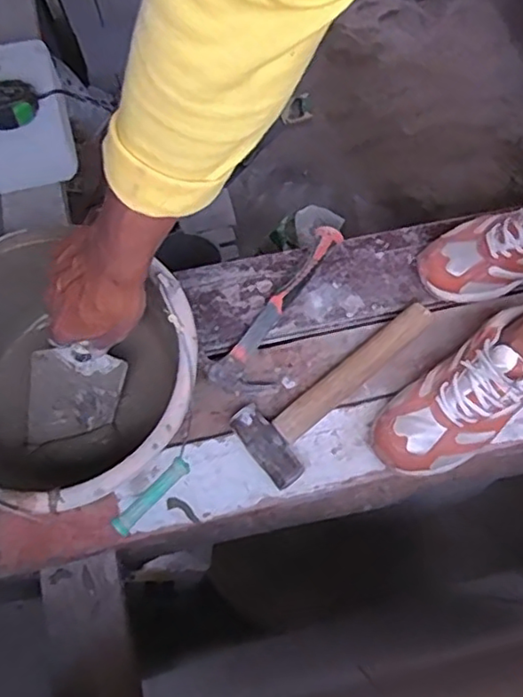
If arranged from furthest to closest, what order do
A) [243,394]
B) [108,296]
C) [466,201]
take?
[466,201] → [243,394] → [108,296]

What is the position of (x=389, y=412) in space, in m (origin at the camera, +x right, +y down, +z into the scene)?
(0.152, 0.075, 0.732)

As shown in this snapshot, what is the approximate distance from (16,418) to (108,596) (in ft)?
0.789

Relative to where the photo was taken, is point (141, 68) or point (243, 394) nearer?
point (141, 68)

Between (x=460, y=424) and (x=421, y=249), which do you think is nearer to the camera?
(x=460, y=424)

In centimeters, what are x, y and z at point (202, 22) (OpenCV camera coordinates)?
(-3.1, -17.2, 31.0)

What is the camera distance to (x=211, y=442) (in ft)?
2.509

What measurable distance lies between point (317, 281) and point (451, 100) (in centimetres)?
187.9

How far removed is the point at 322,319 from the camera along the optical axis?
0.825 m

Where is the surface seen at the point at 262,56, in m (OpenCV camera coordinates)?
(0.001, -0.157, 0.316)

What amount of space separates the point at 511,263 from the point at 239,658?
3.804 feet

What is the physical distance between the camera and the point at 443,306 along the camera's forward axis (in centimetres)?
83.2

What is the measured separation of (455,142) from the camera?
2.259 metres

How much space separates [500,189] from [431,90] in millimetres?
499

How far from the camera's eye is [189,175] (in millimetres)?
397

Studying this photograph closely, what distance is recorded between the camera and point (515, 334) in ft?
2.194

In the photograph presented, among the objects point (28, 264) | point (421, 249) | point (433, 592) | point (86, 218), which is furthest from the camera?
point (86, 218)

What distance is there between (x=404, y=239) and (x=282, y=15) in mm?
615

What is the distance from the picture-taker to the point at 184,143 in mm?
369

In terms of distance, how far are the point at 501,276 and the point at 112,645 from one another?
0.659 metres

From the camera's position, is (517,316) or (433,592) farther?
(433,592)

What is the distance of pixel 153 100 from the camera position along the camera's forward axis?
1.136 ft

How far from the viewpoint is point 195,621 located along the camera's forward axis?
1700mm
